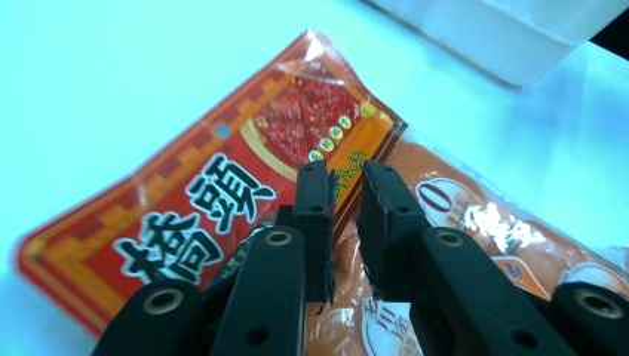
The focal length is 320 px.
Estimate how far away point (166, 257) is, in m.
0.123
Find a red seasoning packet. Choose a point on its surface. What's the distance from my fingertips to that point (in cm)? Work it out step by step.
Where the fingertips would meet: at (342, 199), depth ≈ 11.4 cm
Red seasoning packet: at (165, 226), depth ≈ 12.8 cm
Forward = object depth - fingertip depth = 12.8 - 11.4 = 1.4 cm
Right of the fingertips ≈ -6.9 cm
Down from the fingertips ≈ 1.2 cm
Straight-line distance = sqrt(forward^2 + right^2 + down^2) = sqrt(1.4^2 + (-6.9)^2 + 1.2^2) = 7.1 cm
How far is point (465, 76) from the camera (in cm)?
27.3
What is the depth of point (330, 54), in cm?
20.3
